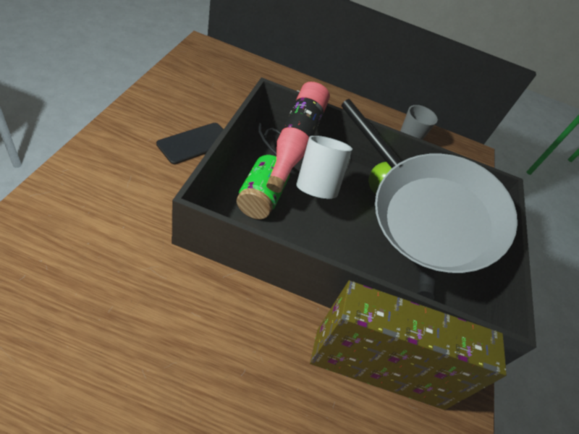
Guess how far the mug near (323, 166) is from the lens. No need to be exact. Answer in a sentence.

The image puts the mug near (323, 166) at a depth of 75 centimetres.

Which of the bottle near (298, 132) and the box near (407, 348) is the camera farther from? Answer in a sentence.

Of the two, the bottle near (298, 132) and the box near (407, 348), the farther is the bottle.

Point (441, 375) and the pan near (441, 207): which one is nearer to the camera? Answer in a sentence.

Comparing point (441, 375) with the pan near (441, 207), the nearer to the camera is point (441, 375).

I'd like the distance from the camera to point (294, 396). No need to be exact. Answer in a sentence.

The estimated depth of point (294, 396) from the camera is 64 centimetres.

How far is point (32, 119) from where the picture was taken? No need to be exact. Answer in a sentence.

Point (32, 119) lies at roughly 175 centimetres from the camera.

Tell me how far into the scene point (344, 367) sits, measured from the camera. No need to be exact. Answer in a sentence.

From the lens, point (344, 367) is about 65 centimetres away.

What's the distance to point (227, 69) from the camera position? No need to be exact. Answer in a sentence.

Along the camera's viewing axis, point (227, 69) is 113 centimetres out.

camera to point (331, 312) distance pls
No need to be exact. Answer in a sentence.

Seen from the camera, point (331, 312) lies at a depth of 64 centimetres.

